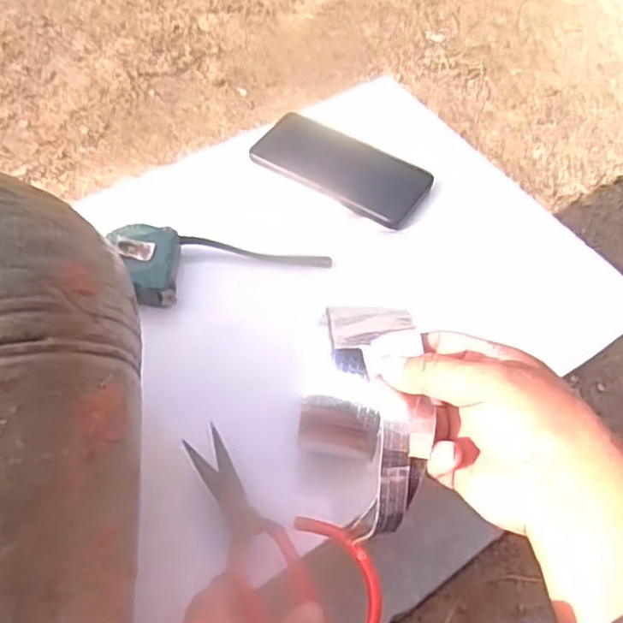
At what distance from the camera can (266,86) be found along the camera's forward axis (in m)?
1.266

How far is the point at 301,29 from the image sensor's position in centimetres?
136.7

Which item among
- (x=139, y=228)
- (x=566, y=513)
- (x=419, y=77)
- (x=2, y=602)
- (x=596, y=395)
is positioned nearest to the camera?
(x=2, y=602)

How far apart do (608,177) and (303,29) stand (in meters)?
0.676

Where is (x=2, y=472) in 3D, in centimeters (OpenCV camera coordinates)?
(-12.1, 6.3, 25.8)

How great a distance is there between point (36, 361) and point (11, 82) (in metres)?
1.116

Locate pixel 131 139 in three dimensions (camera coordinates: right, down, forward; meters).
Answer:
(-0.317, -0.302, 1.157)

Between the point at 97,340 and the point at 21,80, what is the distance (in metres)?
1.096

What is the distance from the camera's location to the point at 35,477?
0.267 m

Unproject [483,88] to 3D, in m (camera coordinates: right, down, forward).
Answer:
(0.339, -0.438, 1.291)

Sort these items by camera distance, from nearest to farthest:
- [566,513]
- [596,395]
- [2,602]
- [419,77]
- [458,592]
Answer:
[2,602], [566,513], [458,592], [596,395], [419,77]

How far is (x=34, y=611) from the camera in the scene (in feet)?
0.850

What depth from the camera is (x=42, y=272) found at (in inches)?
11.31

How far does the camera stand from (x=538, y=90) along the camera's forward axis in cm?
129.3

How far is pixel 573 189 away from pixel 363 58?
491 mm

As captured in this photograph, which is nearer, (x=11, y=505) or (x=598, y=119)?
(x=11, y=505)

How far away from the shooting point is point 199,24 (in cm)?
134.3

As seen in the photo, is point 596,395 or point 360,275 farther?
point 596,395

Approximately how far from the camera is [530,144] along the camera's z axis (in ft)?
3.946

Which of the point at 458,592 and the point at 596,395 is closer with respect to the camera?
the point at 458,592

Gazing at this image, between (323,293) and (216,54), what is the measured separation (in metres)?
0.928

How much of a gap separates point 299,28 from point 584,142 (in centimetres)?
61.7

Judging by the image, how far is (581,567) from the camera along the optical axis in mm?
289
